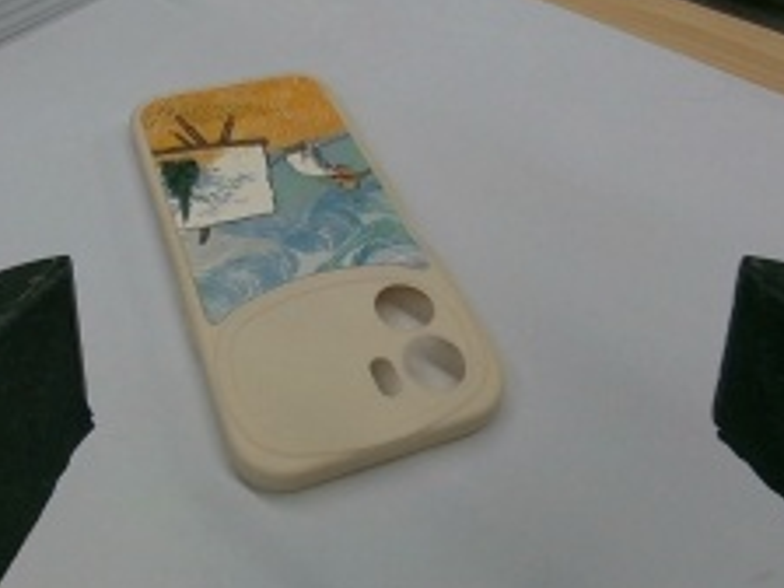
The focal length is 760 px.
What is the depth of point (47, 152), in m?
0.29
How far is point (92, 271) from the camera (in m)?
0.25
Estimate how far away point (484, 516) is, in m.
0.20
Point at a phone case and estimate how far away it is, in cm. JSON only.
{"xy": [344, 348], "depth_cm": 21.9}
